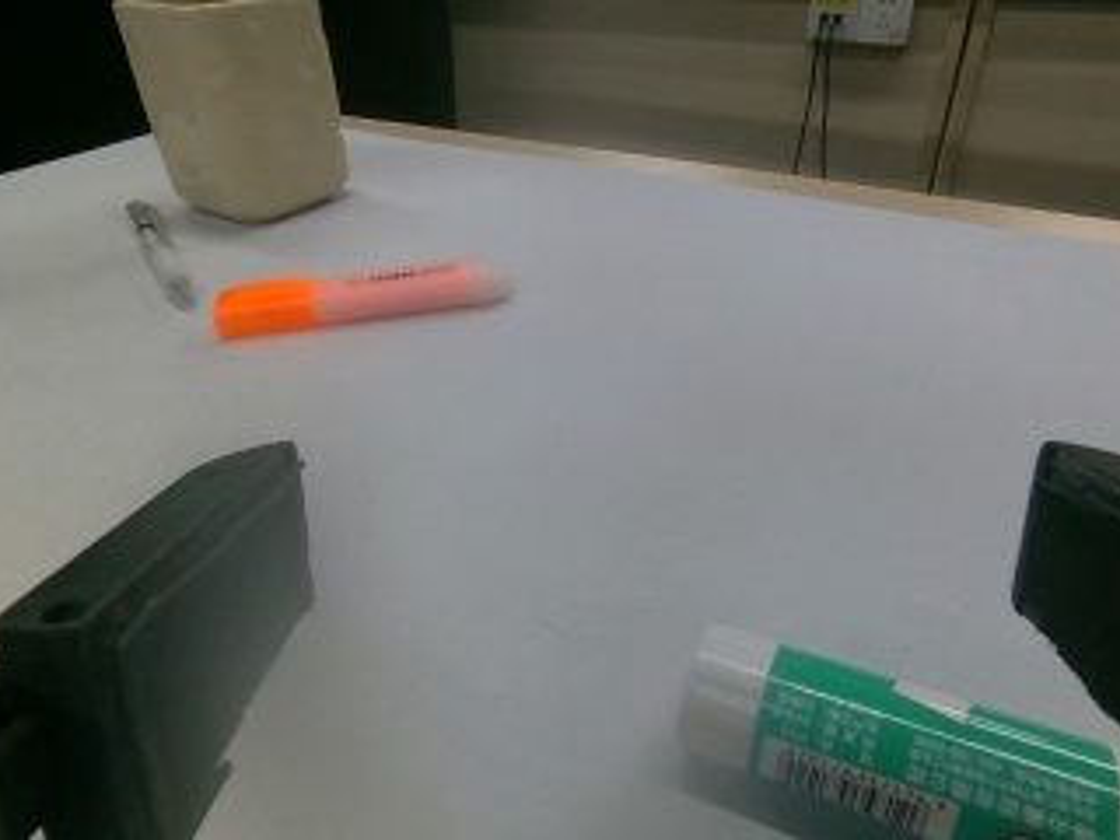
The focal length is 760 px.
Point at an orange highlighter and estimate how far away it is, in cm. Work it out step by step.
Position in the image: (278, 306)
Endpoints: (213, 313), (505, 275)
Size in pixels = √((505 − 213)² + (313 − 275)²) = 294 px
Physical size ≈ 11.8 cm
Distance from the camera = focal length × physical size ÷ size in pixels = 760 × 11.8 ÷ 294 = 30.5 cm
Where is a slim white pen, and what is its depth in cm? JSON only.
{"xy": [162, 257], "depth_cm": 37.7}
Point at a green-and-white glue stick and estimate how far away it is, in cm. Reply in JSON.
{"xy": [918, 761], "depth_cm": 12.8}
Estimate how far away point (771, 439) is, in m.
0.242
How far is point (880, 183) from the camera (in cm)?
142.6
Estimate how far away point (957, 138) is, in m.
1.341
